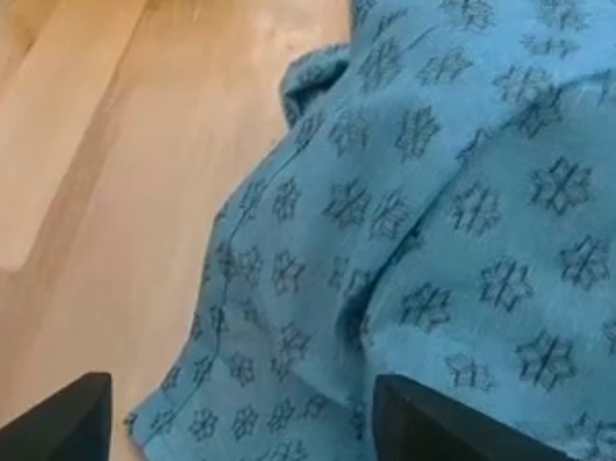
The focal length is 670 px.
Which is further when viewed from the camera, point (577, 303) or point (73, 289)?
point (73, 289)

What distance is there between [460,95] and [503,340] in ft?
0.13

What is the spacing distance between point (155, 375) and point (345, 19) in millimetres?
220

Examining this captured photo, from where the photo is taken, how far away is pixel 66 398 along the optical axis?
8.6 centimetres

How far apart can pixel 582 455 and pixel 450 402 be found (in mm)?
20

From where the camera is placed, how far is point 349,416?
0.12 metres

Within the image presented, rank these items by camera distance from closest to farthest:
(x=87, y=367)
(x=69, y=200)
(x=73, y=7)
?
(x=87, y=367) → (x=69, y=200) → (x=73, y=7)

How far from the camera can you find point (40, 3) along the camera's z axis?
0.34 meters

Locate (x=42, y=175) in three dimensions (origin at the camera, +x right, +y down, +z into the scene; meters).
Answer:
(-0.105, -0.022, 0.253)

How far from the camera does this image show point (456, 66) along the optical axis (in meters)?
0.11

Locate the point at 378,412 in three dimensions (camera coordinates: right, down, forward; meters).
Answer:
(0.011, 0.029, 0.107)

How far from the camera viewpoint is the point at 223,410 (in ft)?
0.50

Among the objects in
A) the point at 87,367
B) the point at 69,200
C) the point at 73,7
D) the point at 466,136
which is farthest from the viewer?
the point at 73,7

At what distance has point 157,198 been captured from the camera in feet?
0.83

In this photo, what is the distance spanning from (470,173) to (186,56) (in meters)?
0.23

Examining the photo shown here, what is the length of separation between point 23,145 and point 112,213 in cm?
5.6

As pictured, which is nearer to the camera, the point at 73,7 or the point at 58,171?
the point at 58,171

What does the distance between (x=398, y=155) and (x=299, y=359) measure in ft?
0.14

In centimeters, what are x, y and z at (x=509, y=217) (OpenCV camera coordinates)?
(3.2, -0.2, 11.7)

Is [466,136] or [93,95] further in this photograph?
[93,95]

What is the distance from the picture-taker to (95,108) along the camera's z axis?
285mm

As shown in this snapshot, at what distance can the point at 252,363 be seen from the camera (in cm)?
14.8

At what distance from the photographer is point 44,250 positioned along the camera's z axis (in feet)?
0.75
